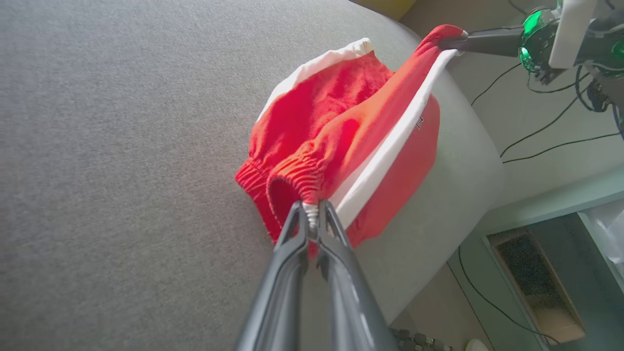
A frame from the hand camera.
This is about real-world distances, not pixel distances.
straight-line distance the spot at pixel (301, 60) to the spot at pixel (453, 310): 900 mm
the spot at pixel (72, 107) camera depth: 132 mm
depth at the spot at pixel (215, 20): 221 mm
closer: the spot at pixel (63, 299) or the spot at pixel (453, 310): the spot at pixel (63, 299)
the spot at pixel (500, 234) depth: 722 mm
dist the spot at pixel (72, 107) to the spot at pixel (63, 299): 106 mm
